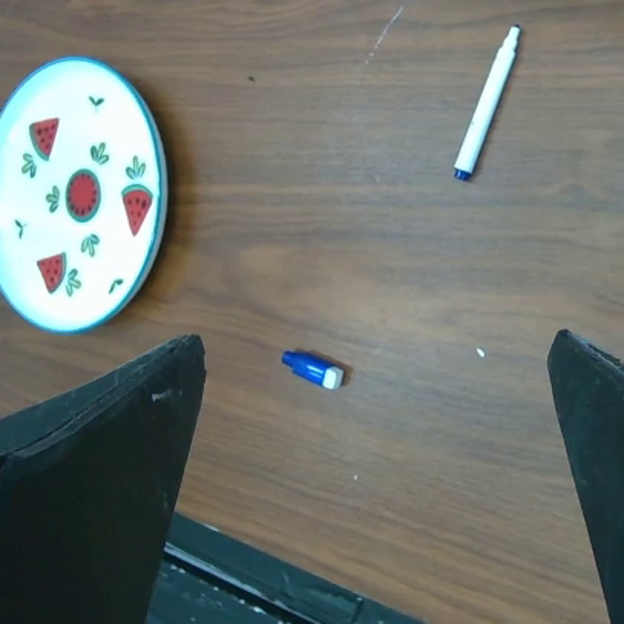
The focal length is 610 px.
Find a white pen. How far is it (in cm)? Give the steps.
Location: (495, 82)
Endpoints: (460, 178), (517, 24)
Size in pixels = sqrt((517 - 460)**2 + (178 - 24)**2) = 164 px
Real size ~ 8.5 cm
Depth = focal length * real size / size in pixels = 610 * 8.5 / 164 = 31.6 cm
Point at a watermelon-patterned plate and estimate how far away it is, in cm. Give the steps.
Location: (72, 187)
Endpoints: (73, 59), (73, 330)
Size in pixels = 330 - 59 = 271 px
Real size ~ 20.3 cm
Depth = focal length * real size / size in pixels = 610 * 20.3 / 271 = 45.7 cm
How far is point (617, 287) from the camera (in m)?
0.30
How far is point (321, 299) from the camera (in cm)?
37.4
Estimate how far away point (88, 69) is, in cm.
44.1
